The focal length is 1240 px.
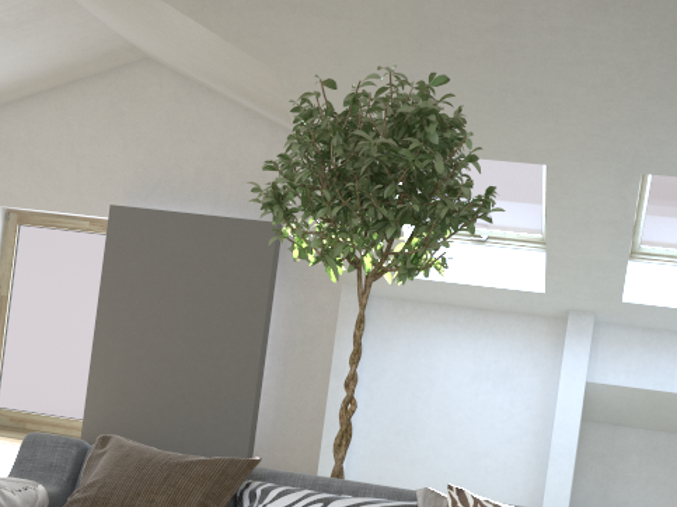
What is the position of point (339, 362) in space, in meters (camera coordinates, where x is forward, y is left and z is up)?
(10.22, -0.01, -0.90)

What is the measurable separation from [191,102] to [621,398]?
15.8 feet

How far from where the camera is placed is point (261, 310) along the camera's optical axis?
11.1 m

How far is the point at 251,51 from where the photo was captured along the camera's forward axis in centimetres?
765

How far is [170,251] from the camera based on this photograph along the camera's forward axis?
11.4 m

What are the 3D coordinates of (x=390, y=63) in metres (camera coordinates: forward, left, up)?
(7.49, -0.30, 1.10)

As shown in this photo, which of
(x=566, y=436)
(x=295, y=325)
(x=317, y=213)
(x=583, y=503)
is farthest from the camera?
(x=295, y=325)

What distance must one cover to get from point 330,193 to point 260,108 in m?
7.14

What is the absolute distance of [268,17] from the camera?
24.0ft

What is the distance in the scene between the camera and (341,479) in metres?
3.70

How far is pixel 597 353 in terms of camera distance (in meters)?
9.97

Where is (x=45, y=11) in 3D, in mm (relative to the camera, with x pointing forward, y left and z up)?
(10398, 2385, 1948)

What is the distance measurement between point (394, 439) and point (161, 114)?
391 centimetres

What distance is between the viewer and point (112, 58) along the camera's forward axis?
11.8 metres

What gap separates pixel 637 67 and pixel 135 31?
4.56m

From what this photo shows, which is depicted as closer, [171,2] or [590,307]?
[171,2]

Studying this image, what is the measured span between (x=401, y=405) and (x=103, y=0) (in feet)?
12.9

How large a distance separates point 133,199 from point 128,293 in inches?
38.2

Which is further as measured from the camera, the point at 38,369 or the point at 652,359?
the point at 38,369

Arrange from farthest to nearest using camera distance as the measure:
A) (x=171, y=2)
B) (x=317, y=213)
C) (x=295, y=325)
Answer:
(x=295, y=325) > (x=171, y=2) > (x=317, y=213)

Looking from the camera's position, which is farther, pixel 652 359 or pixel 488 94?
pixel 652 359

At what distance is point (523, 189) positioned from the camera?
9.19 metres

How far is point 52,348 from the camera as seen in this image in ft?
39.6
